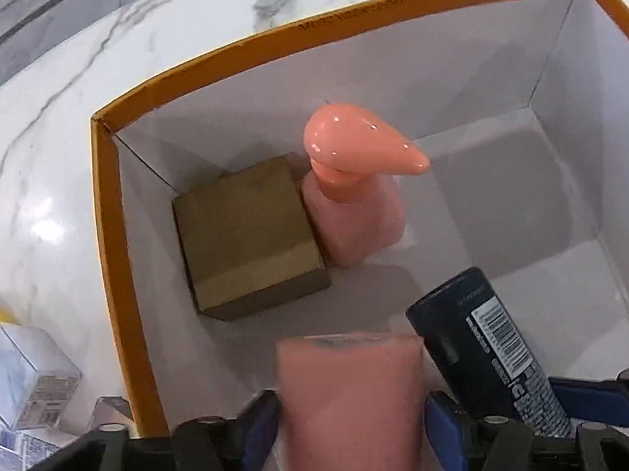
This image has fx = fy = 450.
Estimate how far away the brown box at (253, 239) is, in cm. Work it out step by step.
Actual size ≈ 5.7 cm
Edges: (187, 264), (307, 220)
Size in the image = √((307 - 187)² + (264 - 220)²) = 128 px
Distance = focal length · actual size / size in the image = 450 · 5.7 / 128 = 20.0 cm
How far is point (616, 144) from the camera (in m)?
0.179
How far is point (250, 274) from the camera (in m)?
0.189
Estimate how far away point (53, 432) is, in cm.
22.4
